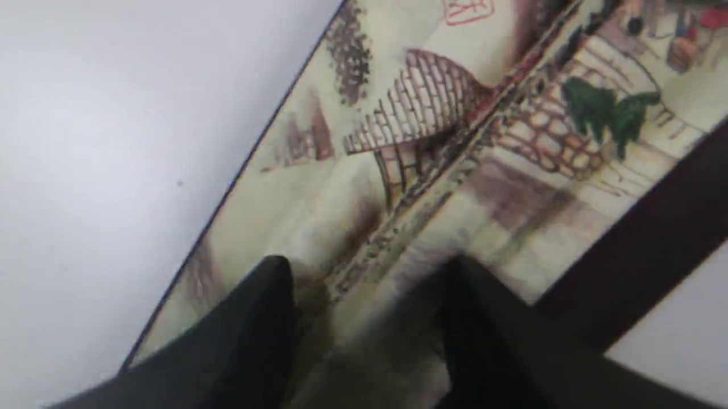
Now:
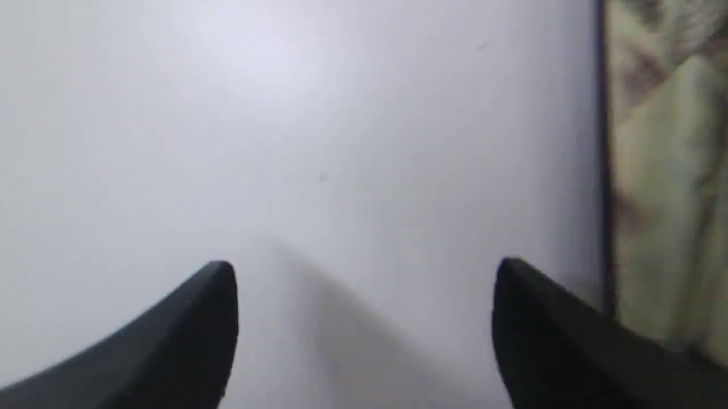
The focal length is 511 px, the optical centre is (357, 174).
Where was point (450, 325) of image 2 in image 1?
out of view
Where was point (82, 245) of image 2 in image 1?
out of view
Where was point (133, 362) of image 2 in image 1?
on the gripper
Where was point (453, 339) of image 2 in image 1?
out of view
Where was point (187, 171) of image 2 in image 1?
out of view
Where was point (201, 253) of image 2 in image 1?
out of view
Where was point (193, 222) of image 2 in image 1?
out of view
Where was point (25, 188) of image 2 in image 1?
out of view
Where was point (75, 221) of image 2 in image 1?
out of view
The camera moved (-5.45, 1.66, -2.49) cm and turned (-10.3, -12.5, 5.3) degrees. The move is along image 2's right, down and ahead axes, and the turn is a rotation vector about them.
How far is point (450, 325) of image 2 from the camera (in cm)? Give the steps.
In image 1: out of view, so can't triangulate
Depth by eye ≈ 15.1 cm
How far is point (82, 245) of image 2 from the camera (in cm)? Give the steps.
In image 1: out of view, so can't triangulate
Depth by eye ≈ 15.6 cm
